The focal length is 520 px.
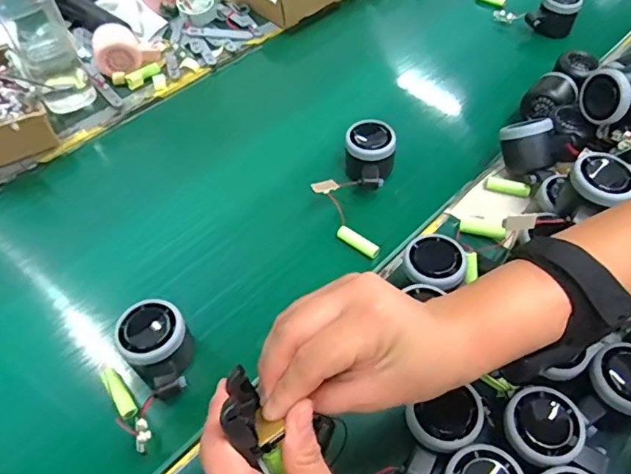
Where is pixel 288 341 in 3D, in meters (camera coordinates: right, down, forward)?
(-0.012, 0.051, 0.253)

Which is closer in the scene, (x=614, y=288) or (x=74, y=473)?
(x=614, y=288)

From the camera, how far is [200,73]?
2.535ft

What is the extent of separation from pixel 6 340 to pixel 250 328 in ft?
0.81

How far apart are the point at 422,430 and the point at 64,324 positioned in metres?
0.41

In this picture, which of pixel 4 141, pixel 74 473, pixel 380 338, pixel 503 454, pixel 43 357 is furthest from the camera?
pixel 4 141

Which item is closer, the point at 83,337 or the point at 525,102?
the point at 83,337

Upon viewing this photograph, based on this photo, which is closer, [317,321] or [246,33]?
[317,321]

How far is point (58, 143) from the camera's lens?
67.5cm

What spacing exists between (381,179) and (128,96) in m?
0.39

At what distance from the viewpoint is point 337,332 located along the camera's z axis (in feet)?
0.79

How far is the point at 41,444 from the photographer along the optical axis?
483 mm

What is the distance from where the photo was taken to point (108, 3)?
856 mm

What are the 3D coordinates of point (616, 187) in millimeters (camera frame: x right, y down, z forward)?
(269, -44, 439)

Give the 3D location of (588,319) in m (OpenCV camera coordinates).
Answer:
(0.159, 0.048, 0.286)

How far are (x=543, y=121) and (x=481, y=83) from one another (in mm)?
500

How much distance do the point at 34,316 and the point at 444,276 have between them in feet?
1.44

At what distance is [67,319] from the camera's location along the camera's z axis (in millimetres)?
589

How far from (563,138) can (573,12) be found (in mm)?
343

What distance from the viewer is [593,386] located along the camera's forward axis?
396 millimetres

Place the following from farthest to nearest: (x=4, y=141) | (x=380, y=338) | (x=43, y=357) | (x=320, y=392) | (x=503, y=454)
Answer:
(x=4, y=141)
(x=43, y=357)
(x=503, y=454)
(x=320, y=392)
(x=380, y=338)

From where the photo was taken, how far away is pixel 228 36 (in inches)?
32.26

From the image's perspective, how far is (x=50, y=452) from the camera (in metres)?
0.48
